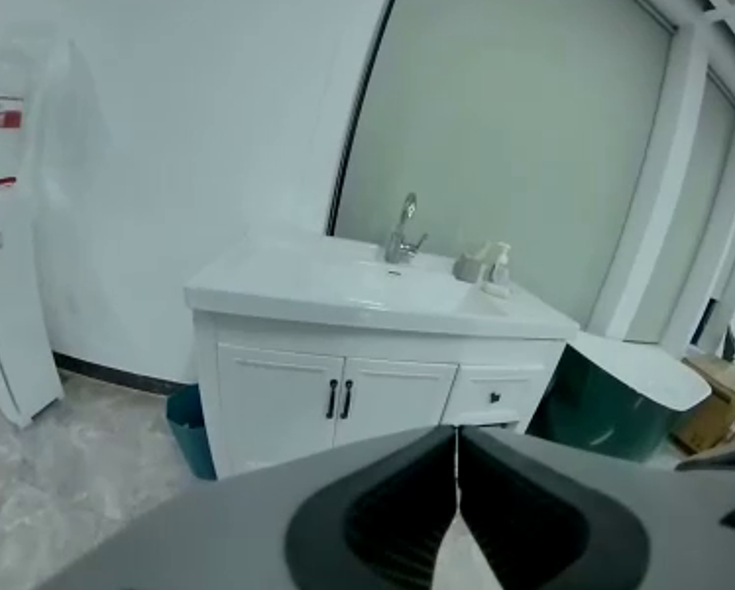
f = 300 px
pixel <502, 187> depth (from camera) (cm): 118
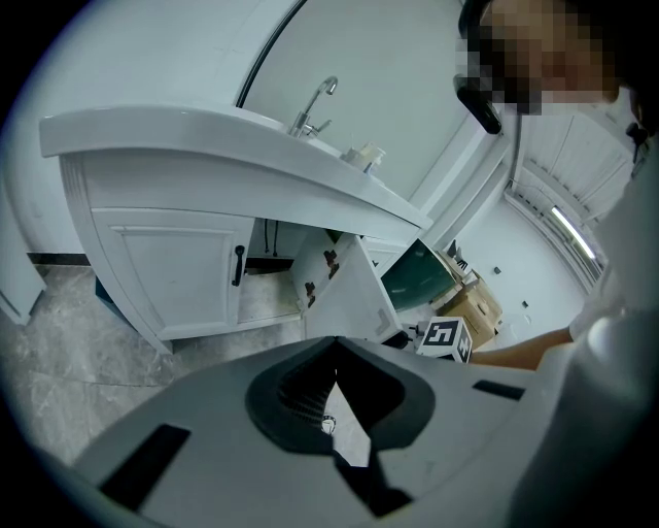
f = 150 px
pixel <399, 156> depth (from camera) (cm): 99
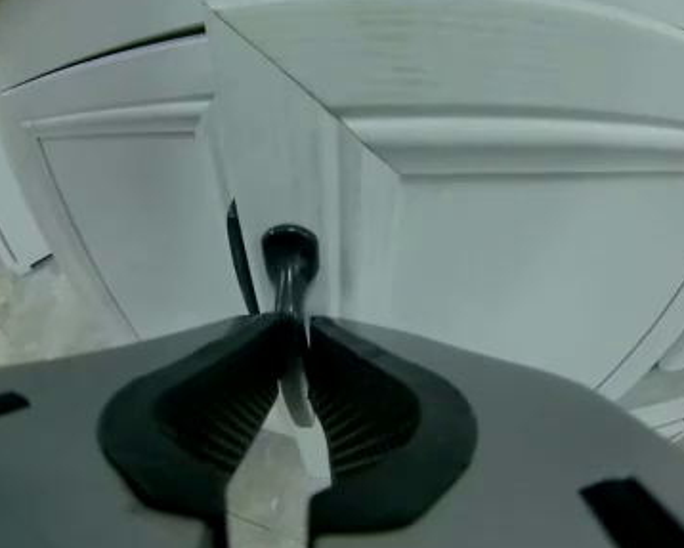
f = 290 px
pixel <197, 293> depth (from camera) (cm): 23
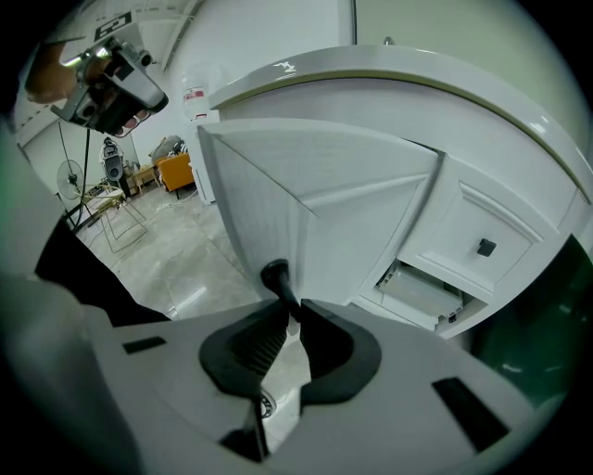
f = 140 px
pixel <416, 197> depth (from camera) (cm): 19
